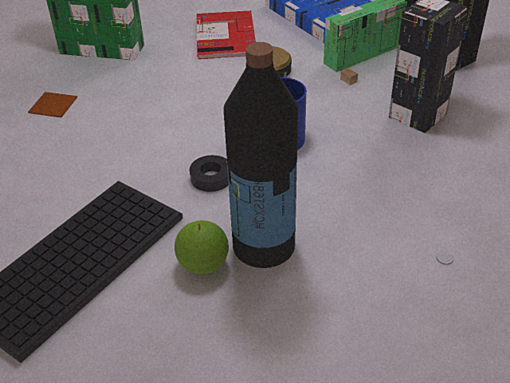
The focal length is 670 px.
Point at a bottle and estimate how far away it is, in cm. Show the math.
Pixel: (261, 161)
Opposite edges: (226, 154), (296, 154)
Size in the image = 296 - 226 = 70 px
Physical size: about 8.5 cm
Distance from the camera = focal length * physical size / size in the image = 670 * 8.5 / 70 = 81.4 cm
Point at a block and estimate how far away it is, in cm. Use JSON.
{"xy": [349, 76], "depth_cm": 122.5}
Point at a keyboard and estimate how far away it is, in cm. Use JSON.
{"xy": [76, 265], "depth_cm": 90.2}
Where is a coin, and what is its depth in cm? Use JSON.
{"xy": [445, 258], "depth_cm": 91.1}
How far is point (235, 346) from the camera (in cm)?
81.5
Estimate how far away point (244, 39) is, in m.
1.35
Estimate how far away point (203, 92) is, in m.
1.23
